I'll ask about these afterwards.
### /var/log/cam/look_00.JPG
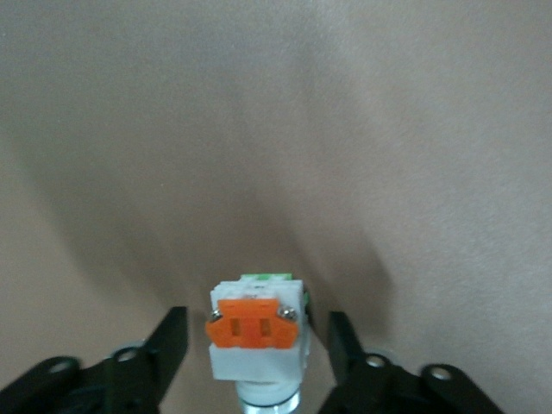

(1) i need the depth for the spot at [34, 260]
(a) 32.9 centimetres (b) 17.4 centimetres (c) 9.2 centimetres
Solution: (b) 17.4 centimetres
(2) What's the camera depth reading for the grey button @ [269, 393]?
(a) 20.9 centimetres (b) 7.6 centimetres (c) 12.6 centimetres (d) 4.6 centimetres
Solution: (c) 12.6 centimetres
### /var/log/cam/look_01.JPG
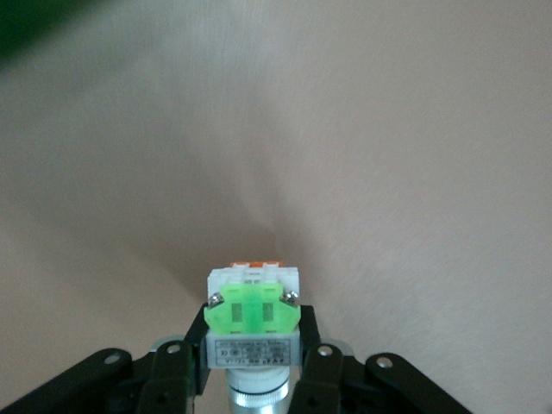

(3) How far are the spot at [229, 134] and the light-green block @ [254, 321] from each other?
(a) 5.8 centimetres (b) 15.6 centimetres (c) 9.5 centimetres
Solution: (c) 9.5 centimetres
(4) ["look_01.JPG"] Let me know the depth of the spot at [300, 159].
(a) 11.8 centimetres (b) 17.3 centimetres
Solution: (b) 17.3 centimetres
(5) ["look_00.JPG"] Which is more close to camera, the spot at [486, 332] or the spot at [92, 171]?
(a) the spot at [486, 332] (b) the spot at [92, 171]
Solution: (a) the spot at [486, 332]
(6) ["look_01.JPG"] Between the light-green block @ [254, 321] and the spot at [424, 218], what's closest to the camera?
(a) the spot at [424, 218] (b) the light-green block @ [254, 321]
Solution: (b) the light-green block @ [254, 321]
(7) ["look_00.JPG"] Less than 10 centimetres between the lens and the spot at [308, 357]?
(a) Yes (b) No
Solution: (b) No
